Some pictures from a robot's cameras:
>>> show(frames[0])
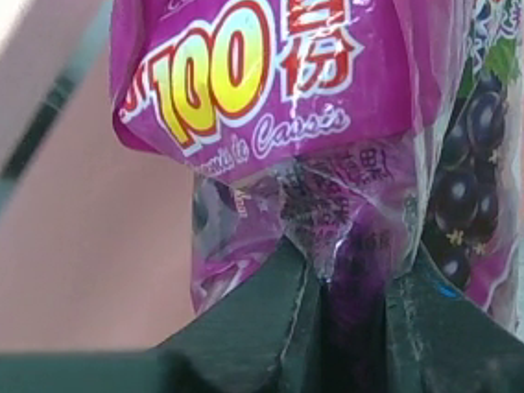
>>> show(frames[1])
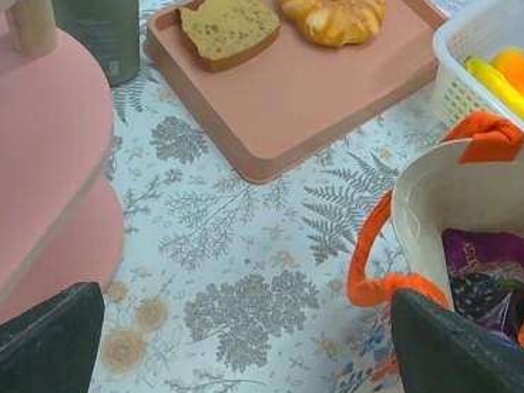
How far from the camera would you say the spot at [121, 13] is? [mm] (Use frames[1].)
~542mm
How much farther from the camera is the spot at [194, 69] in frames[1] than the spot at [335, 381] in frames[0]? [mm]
522mm
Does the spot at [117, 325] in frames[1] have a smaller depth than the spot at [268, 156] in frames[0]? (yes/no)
No
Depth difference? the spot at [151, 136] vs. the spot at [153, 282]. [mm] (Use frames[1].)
~80mm
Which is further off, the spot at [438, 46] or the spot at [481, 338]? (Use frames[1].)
The spot at [438, 46]
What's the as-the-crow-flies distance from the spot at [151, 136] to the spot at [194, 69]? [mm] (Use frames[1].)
~93mm
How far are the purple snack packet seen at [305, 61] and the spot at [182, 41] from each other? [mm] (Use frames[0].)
~24mm
